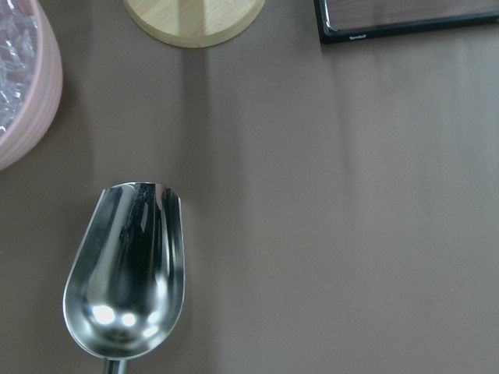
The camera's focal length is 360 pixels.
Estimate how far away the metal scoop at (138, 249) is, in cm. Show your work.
Real size: about 14.9 cm
Edge pixels: (103, 358), (160, 185)
Apparent size = sqrt((160 - 103)^2 + (358 - 185)^2) = 182 px
Distance = focal length * real size / apparent size = 360 * 14.9 / 182 = 29.5 cm
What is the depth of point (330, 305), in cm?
32.6
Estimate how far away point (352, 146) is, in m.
0.34
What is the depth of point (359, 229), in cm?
33.3
